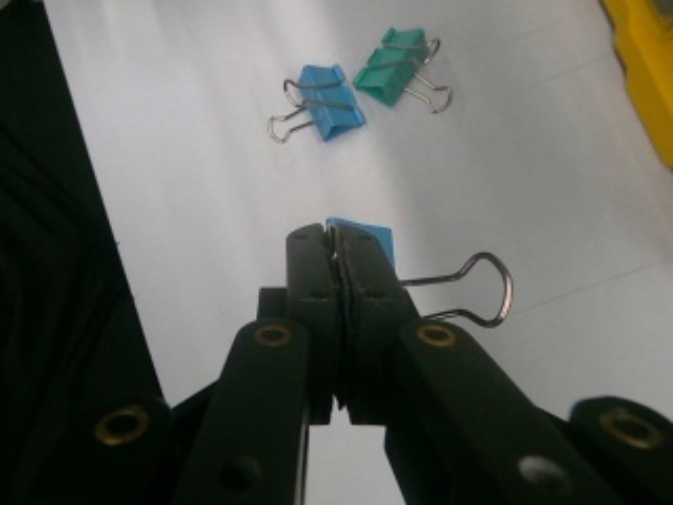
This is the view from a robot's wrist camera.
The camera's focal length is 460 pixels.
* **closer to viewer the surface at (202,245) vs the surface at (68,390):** the surface at (202,245)
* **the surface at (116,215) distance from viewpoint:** 28.4 centimeters
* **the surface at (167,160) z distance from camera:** 28.6 centimeters
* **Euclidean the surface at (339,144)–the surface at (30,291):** 25.8 centimeters
